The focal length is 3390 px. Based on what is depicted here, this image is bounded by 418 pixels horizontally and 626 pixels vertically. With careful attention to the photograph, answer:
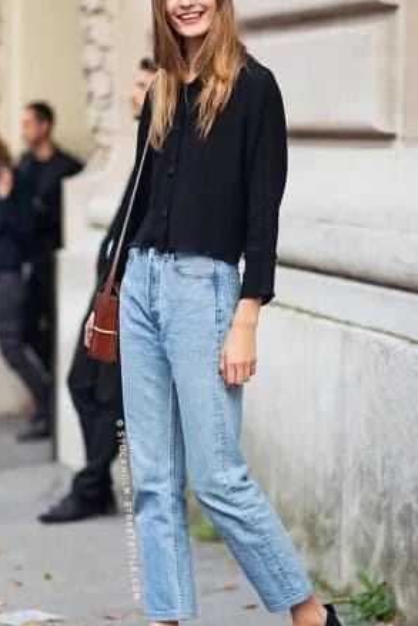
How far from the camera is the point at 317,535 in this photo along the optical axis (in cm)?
1153

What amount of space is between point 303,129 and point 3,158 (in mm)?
6622

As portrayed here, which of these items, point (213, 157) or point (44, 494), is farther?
point (44, 494)

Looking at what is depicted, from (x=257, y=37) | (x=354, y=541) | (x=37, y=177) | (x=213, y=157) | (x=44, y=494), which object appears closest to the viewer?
(x=213, y=157)

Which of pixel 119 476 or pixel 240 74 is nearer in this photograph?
pixel 240 74

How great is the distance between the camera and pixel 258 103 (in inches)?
336

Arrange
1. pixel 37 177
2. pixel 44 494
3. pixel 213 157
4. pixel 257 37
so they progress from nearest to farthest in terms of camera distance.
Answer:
pixel 213 157 < pixel 257 37 < pixel 44 494 < pixel 37 177

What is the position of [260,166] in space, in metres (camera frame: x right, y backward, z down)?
(0.13, -8.52, -0.37)

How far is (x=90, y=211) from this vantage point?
641 inches

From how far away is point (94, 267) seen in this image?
1575cm

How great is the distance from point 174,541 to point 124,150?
760 centimetres

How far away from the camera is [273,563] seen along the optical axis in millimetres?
8875

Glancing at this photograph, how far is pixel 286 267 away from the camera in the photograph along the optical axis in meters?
12.3

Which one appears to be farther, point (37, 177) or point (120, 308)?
point (37, 177)

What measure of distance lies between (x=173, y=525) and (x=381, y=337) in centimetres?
184

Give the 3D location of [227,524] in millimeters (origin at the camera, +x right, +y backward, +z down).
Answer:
(48, -8777, 547)

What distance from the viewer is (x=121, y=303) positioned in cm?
888

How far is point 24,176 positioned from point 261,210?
10561 mm

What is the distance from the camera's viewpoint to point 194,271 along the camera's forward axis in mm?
8607

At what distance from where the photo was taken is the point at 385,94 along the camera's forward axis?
444 inches

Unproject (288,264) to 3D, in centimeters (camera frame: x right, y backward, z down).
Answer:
(29, -1223, -18)

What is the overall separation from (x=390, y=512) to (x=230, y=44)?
7.77ft

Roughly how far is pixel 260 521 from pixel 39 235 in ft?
33.8
